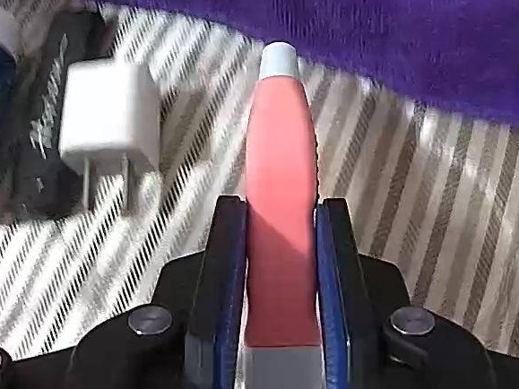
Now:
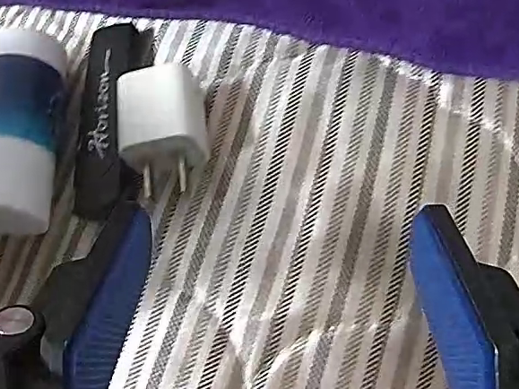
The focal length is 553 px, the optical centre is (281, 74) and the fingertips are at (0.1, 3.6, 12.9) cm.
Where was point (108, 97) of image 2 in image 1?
[56, 87]
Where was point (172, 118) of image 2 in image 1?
[121, 120]
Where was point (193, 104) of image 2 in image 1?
[147, 107]
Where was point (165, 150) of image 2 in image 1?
[109, 153]
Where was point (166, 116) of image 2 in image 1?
[115, 117]
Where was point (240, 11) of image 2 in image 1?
[214, 7]
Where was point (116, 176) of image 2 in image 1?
[54, 176]
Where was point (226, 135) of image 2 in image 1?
[180, 147]
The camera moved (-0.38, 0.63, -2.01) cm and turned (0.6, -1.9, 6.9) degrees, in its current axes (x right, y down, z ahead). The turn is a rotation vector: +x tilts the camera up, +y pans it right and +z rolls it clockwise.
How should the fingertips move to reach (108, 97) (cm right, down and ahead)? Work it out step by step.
In image 1: (56, 87)
Lens distortion: too large to triangulate
Estimated depth ≈ 20.0 cm
Right of the camera ≈ -6.5 cm
Down from the camera ≈ 0.9 cm
Offset = (right, down, depth) - fingertips = (-6.5, 0.9, 20.0) - (0.1, 3.6, 12.9) = (-6.6, -2.7, 7.1) cm
Would the fingertips close on that exact spot? no
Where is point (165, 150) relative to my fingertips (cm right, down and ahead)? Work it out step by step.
In image 1: (109, 153)
Lens distortion: too large to triangulate
Estimated depth ≈ 17.8 cm
Right of the camera = (x - centre x) × depth / focal length = (165 - 281) × 17.8 / 553 = -3.7 cm
Down from the camera = (y - centre y) × depth / focal length = (150 - 74) × 17.8 / 553 = 2.4 cm
Offset = (right, down, depth) - fingertips = (-3.7, 2.4, 17.8) - (0.1, 3.6, 12.9) = (-3.8, -1.2, 4.9) cm
Would the fingertips close on that exact spot? no
